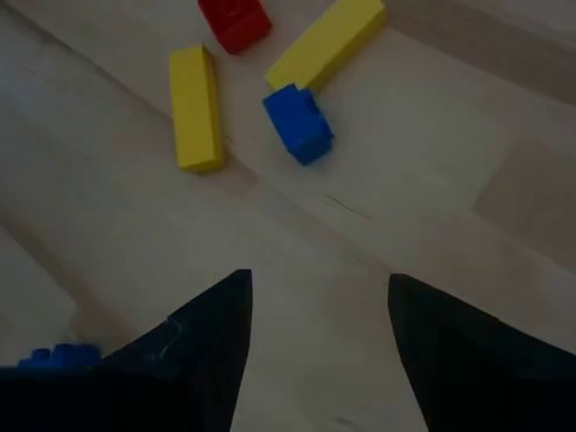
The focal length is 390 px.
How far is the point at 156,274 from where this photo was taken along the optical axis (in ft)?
0.797

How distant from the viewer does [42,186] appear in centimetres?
27.9

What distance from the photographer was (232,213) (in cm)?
23.2

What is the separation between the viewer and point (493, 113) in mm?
196

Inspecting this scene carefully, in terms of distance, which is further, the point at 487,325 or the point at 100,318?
the point at 100,318

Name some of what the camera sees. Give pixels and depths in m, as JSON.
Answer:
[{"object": "red block", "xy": [234, 22], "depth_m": 0.222}, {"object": "blue block", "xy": [297, 120], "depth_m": 0.193}]

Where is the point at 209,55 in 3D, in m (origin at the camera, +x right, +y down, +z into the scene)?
(-0.049, -0.100, 0.242)

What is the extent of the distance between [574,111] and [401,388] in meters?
0.160

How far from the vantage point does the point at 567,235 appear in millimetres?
181

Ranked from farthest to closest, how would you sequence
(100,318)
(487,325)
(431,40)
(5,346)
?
(5,346), (100,318), (431,40), (487,325)

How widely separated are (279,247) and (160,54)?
0.156 metres

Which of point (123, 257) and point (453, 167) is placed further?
point (123, 257)

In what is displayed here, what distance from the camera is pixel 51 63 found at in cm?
29.0

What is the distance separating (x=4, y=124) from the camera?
297 millimetres

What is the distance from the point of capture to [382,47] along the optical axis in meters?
0.217

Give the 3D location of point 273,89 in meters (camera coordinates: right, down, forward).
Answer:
(-0.009, -0.075, 0.231)

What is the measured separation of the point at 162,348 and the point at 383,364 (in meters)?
0.161

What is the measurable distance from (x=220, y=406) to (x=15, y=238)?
0.915 ft
